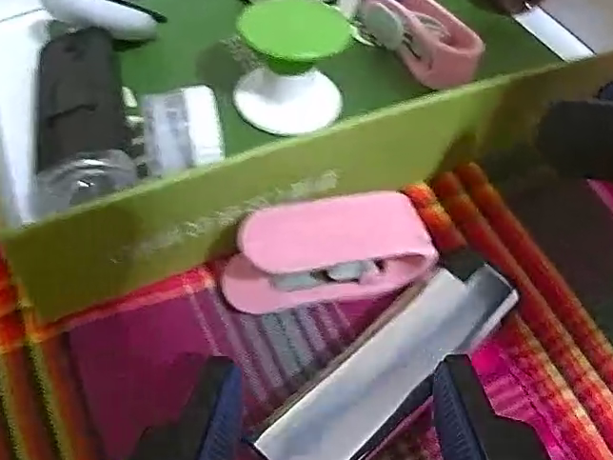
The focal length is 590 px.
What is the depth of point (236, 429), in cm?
10.7
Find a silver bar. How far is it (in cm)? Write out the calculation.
Location: (393, 384)
Edge pixels: (357, 341), (418, 405)
Size in the image = √((418 − 357)² + (405 − 341)²) = 88 px
True size ≈ 1.9 cm
Distance = focal length × true size ÷ size in the image = 590 × 1.9 ÷ 88 = 12.7 cm
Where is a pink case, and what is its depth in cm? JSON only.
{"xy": [326, 250], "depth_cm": 12.7}
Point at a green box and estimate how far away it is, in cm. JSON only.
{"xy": [231, 203], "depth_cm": 13.1}
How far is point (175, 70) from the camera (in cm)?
18.8
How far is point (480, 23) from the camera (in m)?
0.234
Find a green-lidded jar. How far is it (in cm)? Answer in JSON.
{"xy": [284, 41], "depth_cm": 15.7}
